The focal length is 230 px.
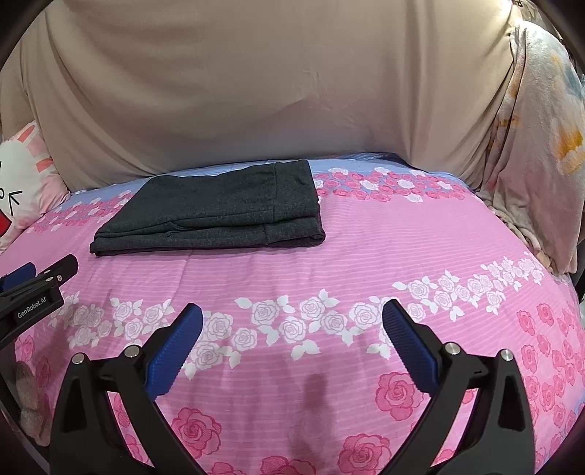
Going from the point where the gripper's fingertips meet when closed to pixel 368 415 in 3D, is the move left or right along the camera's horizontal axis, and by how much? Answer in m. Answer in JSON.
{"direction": "right", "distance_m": 0.056}

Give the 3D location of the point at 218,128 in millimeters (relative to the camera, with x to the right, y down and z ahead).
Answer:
(-178, -267, 476)

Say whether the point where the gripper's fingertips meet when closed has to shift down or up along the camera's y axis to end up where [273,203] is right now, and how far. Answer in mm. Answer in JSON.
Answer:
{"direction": "up", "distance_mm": 84}

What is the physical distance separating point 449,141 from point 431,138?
6.5 centimetres

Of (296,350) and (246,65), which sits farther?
(246,65)

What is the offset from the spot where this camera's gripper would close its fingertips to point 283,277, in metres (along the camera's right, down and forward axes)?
(-0.010, 0.007, 0.123)

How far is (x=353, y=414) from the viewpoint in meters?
0.13

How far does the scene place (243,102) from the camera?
1.407 feet

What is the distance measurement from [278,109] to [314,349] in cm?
47.8

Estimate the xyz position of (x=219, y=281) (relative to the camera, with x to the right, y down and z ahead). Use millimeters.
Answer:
(-84, 50, 248)

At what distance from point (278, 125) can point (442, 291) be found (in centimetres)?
47.6

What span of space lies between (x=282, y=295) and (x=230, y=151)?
44.5 centimetres

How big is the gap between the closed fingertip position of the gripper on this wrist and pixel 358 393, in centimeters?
10.1

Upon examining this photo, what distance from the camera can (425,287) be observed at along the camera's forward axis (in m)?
0.22

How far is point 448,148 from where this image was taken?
1.578 ft

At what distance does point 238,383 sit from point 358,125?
1.882 ft

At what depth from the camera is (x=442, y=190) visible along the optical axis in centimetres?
43.2

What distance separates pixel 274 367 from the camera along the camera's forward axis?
166 millimetres

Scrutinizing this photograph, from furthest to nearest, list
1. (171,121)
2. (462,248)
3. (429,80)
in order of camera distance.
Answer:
(171,121) → (429,80) → (462,248)

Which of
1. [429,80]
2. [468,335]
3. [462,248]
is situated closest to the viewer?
[468,335]

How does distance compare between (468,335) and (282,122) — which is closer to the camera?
(468,335)

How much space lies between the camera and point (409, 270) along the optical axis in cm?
24.7

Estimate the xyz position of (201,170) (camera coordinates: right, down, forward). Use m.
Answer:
(-0.250, -0.188, 0.566)

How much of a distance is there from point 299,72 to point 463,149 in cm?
49.4

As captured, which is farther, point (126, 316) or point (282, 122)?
point (282, 122)

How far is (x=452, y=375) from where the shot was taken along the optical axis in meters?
0.05

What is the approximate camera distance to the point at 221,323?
0.20m
